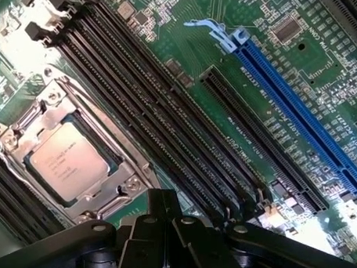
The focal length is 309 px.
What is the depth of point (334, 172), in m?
0.143
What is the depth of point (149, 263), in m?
0.081
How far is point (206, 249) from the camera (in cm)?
8.9
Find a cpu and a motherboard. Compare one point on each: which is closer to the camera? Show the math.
Cpu: at (66, 161), depth ≈ 18.4 cm
Motherboard: at (198, 31), depth ≈ 15.0 cm
Comparison: 15.0 < 18.4
Answer: motherboard
